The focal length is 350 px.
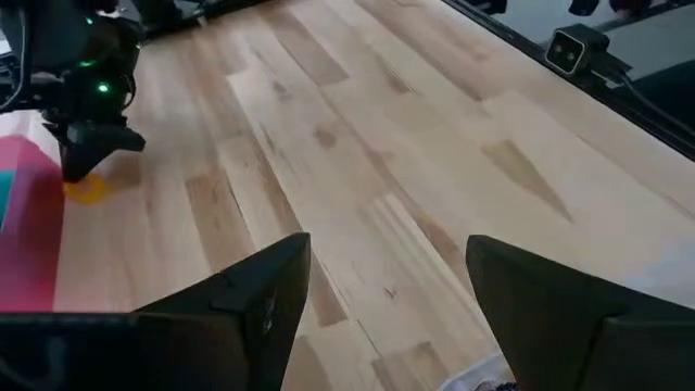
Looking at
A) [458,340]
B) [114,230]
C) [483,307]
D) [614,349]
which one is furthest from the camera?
[114,230]

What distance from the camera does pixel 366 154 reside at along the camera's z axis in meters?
0.357

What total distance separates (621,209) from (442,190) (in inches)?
5.89

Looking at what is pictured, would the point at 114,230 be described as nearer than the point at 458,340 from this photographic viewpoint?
No

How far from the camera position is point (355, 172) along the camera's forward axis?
0.347 m

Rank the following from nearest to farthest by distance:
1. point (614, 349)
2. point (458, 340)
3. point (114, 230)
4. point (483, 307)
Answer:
point (614, 349)
point (483, 307)
point (458, 340)
point (114, 230)

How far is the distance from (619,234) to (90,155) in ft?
1.600

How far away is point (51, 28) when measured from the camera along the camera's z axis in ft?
0.968

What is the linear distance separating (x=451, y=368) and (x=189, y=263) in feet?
0.763

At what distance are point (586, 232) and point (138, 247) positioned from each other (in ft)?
1.307

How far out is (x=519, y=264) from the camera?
8.0 cm

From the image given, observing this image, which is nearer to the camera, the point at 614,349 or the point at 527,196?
the point at 614,349

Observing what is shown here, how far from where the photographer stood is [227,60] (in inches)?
19.69

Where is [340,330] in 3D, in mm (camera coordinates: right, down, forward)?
(-8, 100, 266)

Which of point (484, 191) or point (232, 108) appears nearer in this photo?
point (484, 191)

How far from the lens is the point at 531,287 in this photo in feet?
0.247

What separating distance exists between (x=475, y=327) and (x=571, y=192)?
0.154m

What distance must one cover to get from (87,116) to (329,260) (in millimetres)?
272

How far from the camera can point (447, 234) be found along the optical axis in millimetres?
297

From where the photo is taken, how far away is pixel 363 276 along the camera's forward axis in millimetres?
288

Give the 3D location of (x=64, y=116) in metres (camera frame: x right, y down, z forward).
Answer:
(-0.271, -0.078, 0.329)

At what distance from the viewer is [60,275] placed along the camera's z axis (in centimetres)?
32.3

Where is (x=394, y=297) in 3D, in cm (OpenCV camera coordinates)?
(3.5, 7.6, 27.4)
